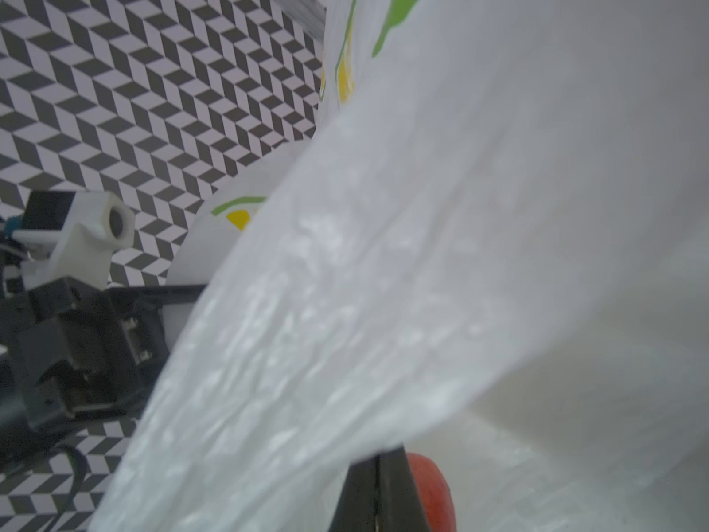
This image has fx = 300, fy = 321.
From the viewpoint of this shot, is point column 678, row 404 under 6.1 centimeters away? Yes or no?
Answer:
No.
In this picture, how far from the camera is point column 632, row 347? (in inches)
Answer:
5.0 inches from the camera.
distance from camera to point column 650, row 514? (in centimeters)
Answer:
Roughly 10.8 centimeters.
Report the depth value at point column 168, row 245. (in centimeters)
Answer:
I'd say 49.7 centimeters.
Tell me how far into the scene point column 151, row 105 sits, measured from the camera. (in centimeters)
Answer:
Somewhere near 47.2 centimeters.
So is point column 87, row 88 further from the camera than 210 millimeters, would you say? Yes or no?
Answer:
Yes.
